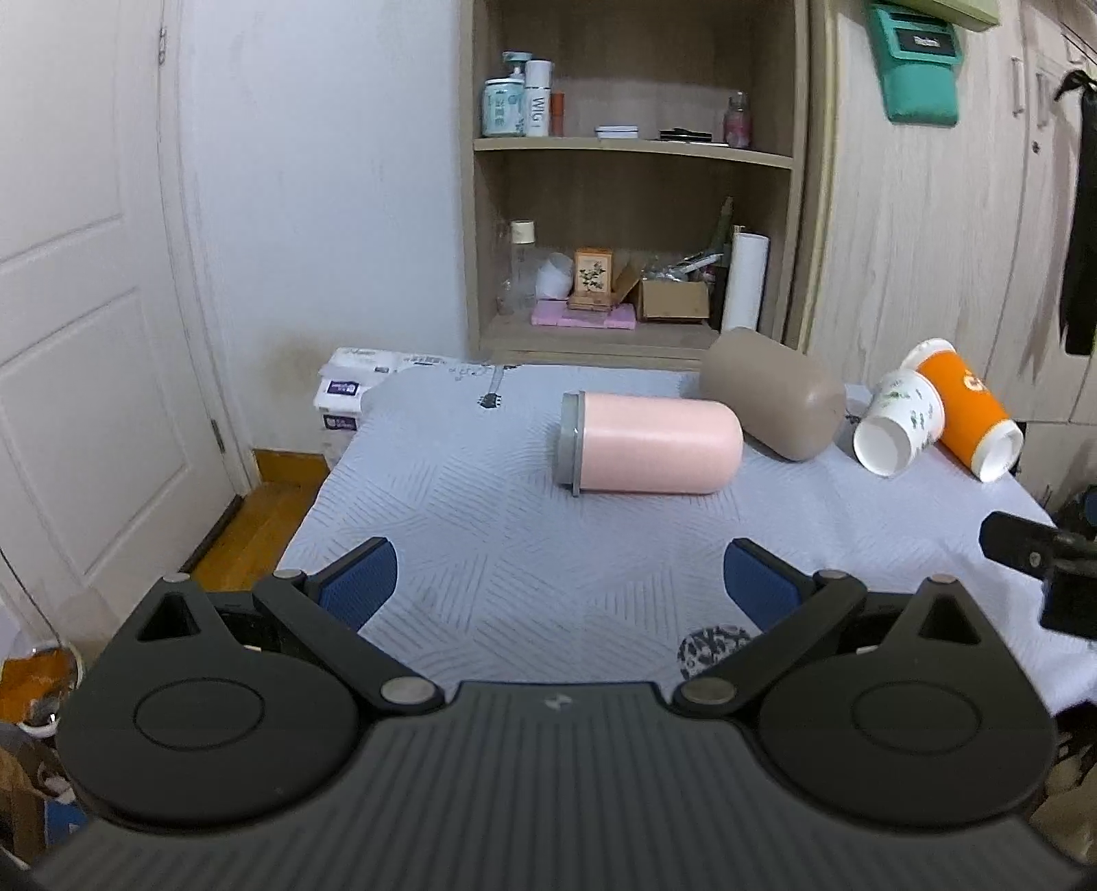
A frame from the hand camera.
Prompt: Locate a light grey cloth with one point. Write "missing" for anything that's not in the picture.
Response: (480, 521)

Prompt: Camera-to-white floral paper cup range in centimeters? Write "missing" for anything that's not in the picture.
Response: 33.1 cm

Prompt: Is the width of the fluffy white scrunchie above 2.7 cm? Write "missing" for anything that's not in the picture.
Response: missing

Prompt: Find a taupe cup and give the pixel. Write "missing" for anything that's not in the picture.
Response: (772, 400)

Prompt: Locate the pink cup and estimate the distance from the camera (centimeters). Write "missing" for anything that's not in the picture.
Response: (651, 446), 31.1 cm

